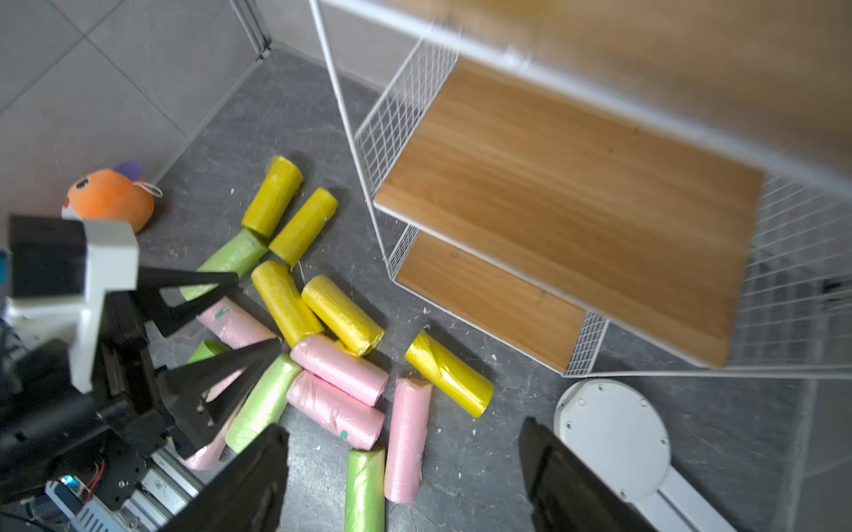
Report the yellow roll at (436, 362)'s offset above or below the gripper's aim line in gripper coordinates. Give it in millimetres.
210 mm down
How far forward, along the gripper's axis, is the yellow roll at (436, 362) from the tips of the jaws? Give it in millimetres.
254 mm
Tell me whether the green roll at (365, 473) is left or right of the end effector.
Left
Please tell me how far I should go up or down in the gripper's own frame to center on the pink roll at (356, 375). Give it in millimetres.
229 mm down
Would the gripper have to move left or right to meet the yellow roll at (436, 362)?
Right
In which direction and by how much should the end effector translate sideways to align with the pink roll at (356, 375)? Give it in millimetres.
79 mm left
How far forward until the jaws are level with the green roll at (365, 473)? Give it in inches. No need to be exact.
7 in
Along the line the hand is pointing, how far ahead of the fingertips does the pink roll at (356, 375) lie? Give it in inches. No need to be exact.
10 in
